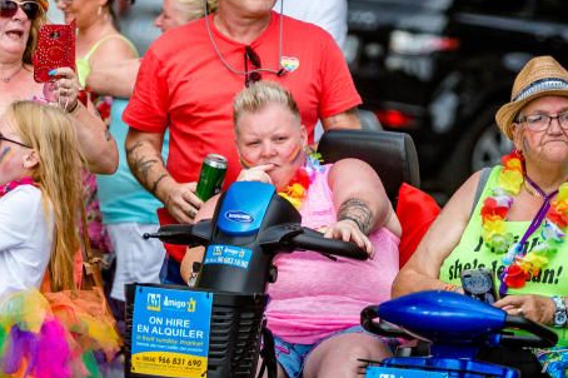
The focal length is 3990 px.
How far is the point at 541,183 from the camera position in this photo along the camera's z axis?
473 inches

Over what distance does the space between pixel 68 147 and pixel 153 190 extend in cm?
140

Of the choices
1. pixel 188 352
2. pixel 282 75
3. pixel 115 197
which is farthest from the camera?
pixel 115 197

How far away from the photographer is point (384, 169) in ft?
42.9

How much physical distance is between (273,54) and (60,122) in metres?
1.84

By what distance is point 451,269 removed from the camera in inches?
468

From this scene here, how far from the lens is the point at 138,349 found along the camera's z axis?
11075 millimetres

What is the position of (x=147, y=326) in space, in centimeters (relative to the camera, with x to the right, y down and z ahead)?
(-38, 38, 1104)

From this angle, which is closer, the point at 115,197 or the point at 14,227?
the point at 14,227

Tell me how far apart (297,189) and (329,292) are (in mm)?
343

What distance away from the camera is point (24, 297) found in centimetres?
1200

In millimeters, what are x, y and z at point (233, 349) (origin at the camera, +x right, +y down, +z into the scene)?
(-140, 443, 10989)

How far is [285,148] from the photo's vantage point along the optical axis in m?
12.3

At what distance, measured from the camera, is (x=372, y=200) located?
12.4 m

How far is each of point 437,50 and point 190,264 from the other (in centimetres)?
1644

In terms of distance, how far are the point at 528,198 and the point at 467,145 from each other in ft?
56.5

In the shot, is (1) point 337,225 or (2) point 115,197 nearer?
(1) point 337,225

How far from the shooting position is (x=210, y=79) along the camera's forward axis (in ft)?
45.6

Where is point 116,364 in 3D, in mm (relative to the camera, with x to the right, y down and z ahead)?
(-534, 562, 12754)

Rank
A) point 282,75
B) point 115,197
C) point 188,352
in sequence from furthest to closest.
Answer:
point 115,197 > point 282,75 > point 188,352

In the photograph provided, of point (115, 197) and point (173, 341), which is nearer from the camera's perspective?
point (173, 341)

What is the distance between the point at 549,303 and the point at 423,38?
684 inches

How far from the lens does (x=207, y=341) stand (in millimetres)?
10935
